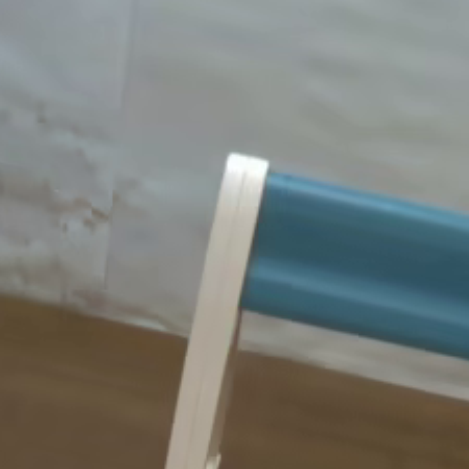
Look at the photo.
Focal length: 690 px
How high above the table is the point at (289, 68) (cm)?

approx. 27.7 centimetres

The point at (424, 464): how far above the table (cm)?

approx. 0.0 centimetres

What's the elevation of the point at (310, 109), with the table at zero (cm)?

approx. 24.7 centimetres

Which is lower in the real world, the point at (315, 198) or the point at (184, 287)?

the point at (184, 287)

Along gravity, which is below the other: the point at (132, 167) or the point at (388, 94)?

the point at (132, 167)

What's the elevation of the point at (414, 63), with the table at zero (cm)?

approx. 30.4 centimetres

